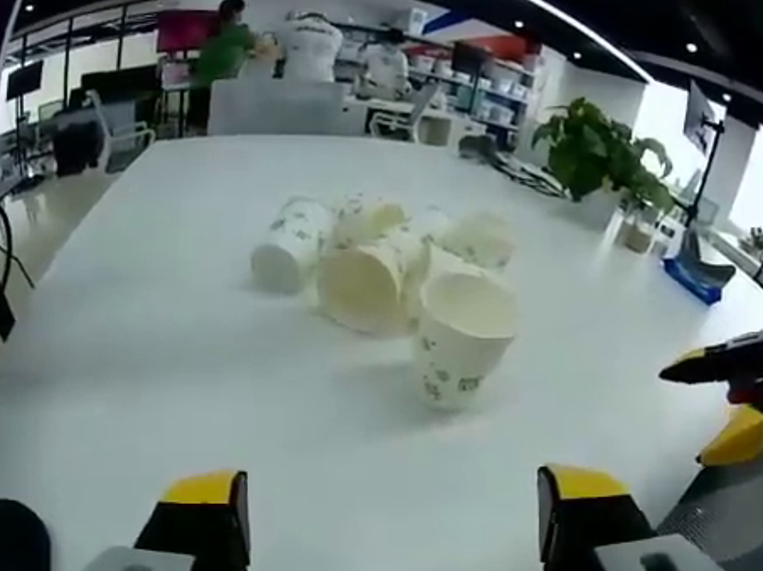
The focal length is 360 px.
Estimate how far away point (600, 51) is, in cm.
395.8
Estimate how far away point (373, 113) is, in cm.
265.3
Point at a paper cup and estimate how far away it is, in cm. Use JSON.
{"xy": [462, 357], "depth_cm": 21.5}
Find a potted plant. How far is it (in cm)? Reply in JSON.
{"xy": [593, 157], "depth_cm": 68.0}
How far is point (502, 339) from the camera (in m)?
0.20
